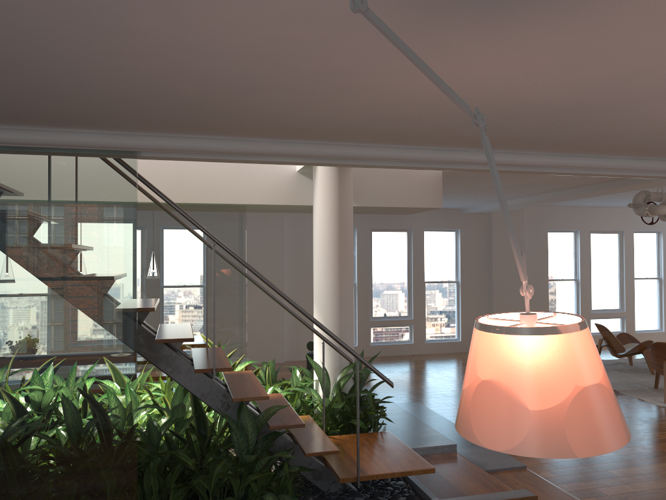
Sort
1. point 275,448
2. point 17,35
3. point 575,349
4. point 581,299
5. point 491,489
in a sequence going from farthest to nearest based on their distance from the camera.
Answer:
1. point 581,299
2. point 491,489
3. point 275,448
4. point 17,35
5. point 575,349

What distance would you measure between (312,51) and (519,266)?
2.81 feet

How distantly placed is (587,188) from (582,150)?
482 centimetres

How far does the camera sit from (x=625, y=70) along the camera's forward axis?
5.95 ft

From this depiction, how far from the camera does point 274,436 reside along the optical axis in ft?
10.9

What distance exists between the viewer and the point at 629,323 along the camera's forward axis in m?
11.9

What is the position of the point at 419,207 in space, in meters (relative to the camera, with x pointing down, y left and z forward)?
(-0.42, -0.84, 5.64)

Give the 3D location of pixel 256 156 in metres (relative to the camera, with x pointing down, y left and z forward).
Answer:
(-0.48, 0.39, 2.96)

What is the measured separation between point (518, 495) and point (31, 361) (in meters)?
2.74

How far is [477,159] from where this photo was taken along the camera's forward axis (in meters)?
3.11

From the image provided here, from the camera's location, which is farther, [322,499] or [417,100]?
[322,499]

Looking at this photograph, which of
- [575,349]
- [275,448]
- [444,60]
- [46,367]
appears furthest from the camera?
[275,448]

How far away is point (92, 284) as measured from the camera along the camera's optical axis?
2.69 m

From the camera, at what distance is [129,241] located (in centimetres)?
273

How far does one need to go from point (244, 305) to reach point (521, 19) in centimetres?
425

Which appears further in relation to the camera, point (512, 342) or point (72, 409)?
point (72, 409)

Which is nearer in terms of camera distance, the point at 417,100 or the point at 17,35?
the point at 17,35

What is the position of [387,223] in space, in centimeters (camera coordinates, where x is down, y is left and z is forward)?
(-48, -100, 1060)

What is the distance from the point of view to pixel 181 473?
3.36 meters

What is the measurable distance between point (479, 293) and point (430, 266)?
111cm

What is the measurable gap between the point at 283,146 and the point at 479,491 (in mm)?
2438

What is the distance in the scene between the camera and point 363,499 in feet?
11.1

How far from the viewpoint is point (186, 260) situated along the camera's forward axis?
5.20 m
